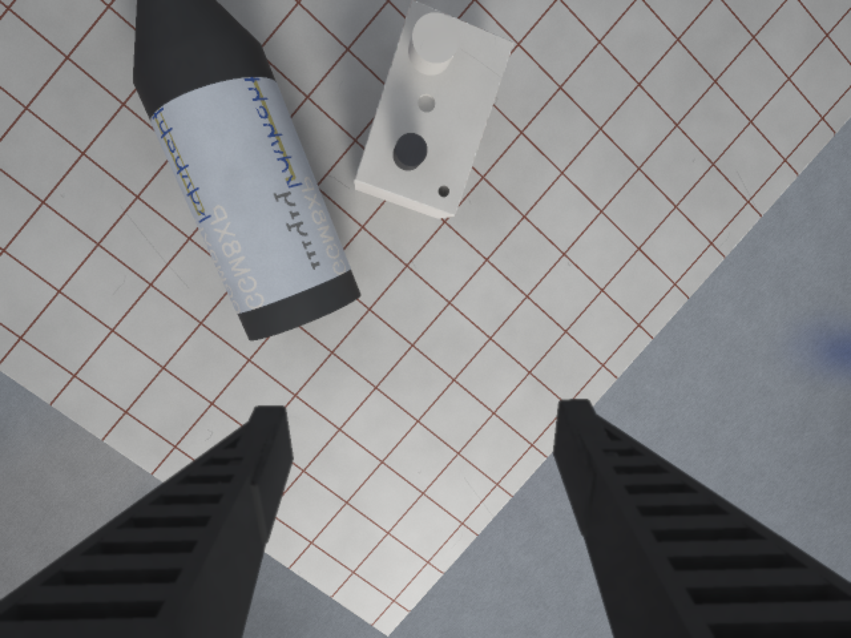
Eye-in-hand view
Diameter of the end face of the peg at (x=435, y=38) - 2.0cm
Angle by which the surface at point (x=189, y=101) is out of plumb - 79°
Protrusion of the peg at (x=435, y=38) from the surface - 1.8cm
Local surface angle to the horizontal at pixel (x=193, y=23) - 31°
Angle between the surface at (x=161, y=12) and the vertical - 63°
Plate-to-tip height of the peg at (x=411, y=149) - 1.8cm
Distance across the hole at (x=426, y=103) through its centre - 0.8cm
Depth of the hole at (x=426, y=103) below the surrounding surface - 0.3cm
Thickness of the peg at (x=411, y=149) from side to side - 1.4cm
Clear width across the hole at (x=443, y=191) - 0.6cm
